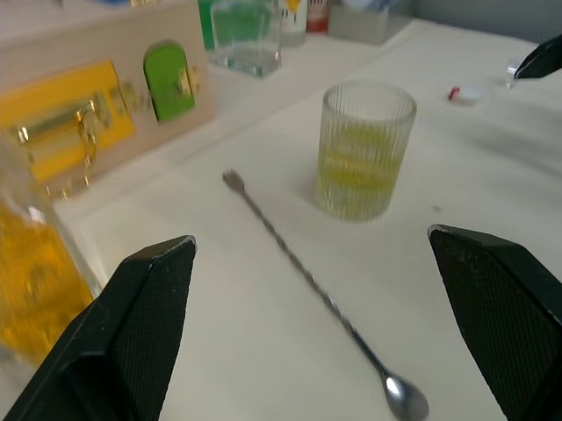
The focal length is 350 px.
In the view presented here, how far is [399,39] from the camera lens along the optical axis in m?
0.607

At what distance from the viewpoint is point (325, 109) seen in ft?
0.819

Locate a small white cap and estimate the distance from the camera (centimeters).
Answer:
(464, 92), 43.7 centimeters

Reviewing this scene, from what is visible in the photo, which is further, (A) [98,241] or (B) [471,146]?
(B) [471,146]

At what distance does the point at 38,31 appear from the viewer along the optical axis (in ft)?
0.817

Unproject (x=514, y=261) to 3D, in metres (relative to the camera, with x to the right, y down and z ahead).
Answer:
(0.047, 0.010, 0.070)

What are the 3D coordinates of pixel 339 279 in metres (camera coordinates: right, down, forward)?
(0.042, 0.050, 0.251)

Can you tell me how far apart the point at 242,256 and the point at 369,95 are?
0.163m

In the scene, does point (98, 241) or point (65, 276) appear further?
point (98, 241)

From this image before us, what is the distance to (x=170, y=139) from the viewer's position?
1.215 ft

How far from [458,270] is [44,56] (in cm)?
30.6

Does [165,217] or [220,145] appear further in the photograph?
[220,145]

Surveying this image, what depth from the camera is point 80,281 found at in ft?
0.575

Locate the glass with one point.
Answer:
(364,148)

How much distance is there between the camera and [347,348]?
0.213 m

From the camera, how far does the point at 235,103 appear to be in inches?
17.35

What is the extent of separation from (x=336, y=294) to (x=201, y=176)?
0.580 feet

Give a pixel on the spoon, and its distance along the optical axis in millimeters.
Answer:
[315,288], 245 millimeters

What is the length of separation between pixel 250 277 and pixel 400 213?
0.141 metres

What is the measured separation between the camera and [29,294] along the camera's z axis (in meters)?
0.154
